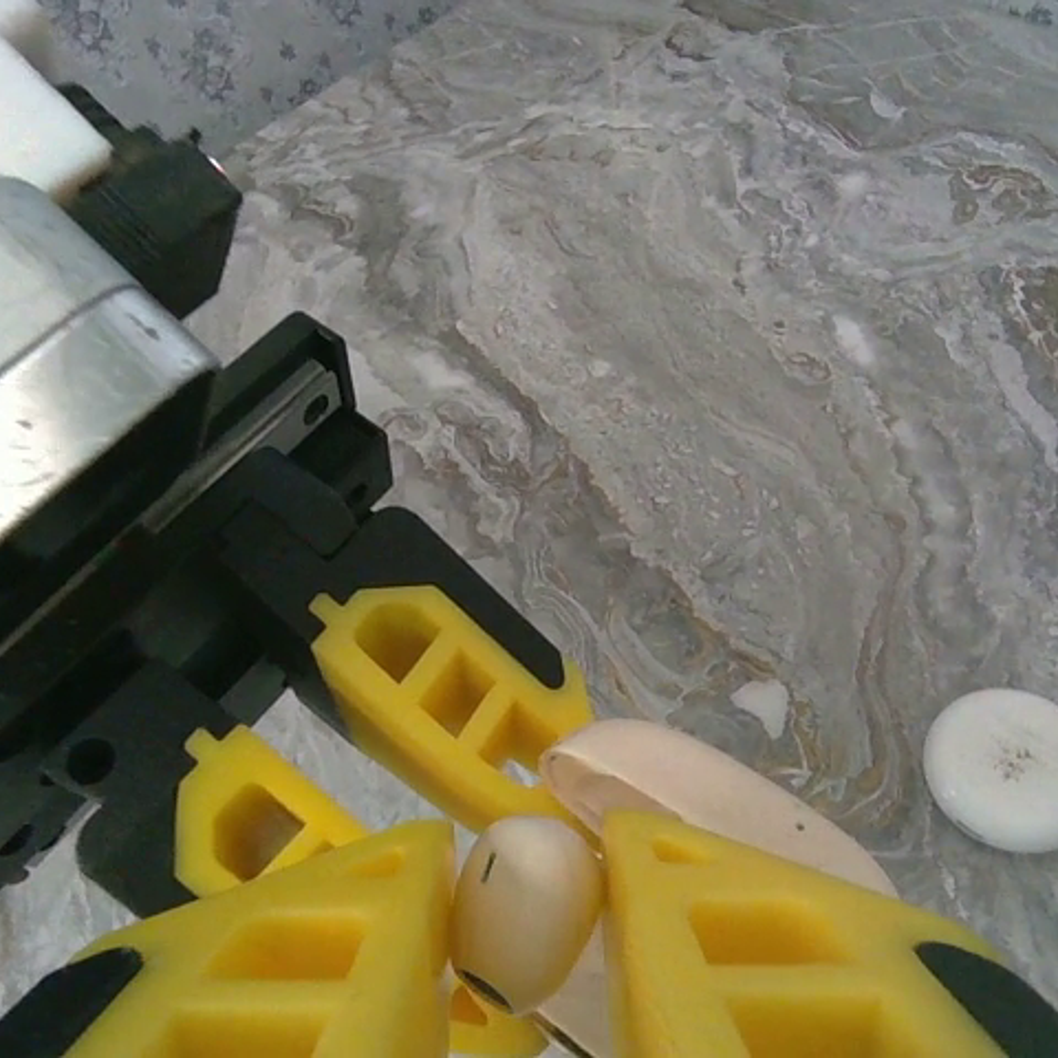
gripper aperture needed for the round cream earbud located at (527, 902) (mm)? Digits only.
14
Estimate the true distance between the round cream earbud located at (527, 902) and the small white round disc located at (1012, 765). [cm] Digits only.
22.8
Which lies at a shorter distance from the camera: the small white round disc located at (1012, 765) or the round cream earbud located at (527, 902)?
round cream earbud
